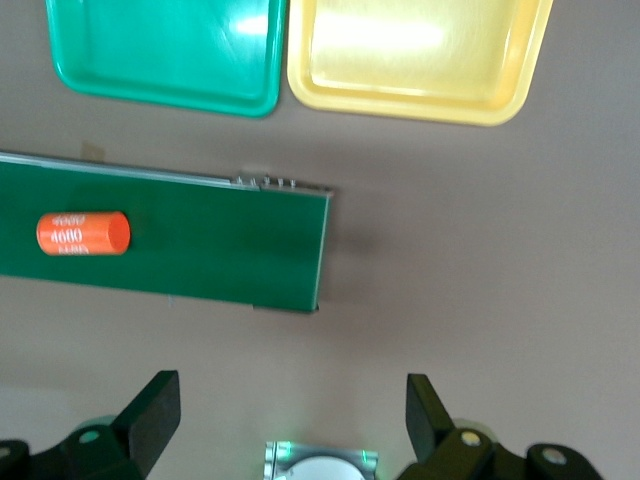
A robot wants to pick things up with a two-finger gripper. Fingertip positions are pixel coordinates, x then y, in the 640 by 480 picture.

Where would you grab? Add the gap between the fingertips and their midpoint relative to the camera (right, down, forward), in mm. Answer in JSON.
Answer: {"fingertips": [[80, 204], [92, 254]], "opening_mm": 62, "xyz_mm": [-273, -14, 444]}

